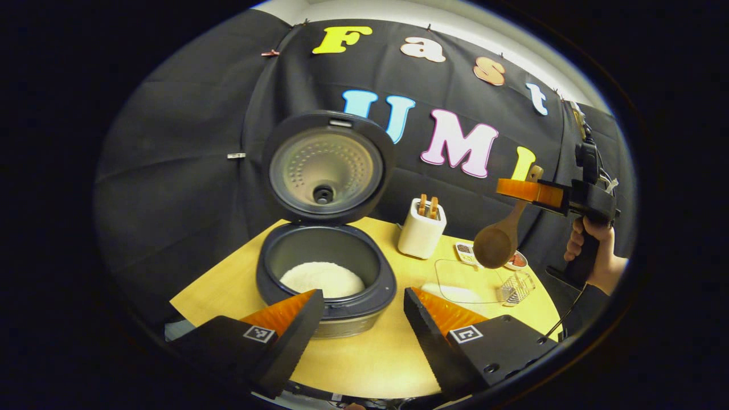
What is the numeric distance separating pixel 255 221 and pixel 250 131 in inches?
22.46

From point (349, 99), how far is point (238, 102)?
575 mm

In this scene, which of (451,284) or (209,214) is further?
(209,214)

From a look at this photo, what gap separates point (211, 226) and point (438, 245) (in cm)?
108.0

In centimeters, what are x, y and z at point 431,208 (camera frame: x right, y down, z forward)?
(22.4, 0.1, 57.3)

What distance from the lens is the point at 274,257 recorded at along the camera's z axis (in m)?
0.28

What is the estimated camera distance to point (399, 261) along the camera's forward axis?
1.833ft

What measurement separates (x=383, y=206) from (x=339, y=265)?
506 mm

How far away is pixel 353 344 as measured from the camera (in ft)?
0.83

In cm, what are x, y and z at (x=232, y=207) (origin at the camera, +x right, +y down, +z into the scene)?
(-71.5, -0.5, 80.0)

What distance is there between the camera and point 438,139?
2.421ft

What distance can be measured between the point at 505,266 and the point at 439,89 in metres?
0.97

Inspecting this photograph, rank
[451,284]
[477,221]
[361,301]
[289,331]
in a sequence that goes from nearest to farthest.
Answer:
[289,331] < [361,301] < [451,284] < [477,221]

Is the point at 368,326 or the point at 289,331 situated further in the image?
the point at 368,326

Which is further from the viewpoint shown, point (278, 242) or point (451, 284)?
point (451, 284)

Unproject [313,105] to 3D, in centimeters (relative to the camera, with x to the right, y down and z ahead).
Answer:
(-24.6, -57.2, 73.5)

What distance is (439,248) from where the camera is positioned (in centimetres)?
67.4

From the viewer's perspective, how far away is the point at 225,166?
27.27 inches

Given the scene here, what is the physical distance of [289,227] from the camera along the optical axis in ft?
1.17

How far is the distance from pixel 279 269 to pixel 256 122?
875mm

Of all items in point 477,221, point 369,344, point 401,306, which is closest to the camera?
point 369,344

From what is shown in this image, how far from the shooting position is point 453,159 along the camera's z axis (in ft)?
2.49

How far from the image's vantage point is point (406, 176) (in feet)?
2.65
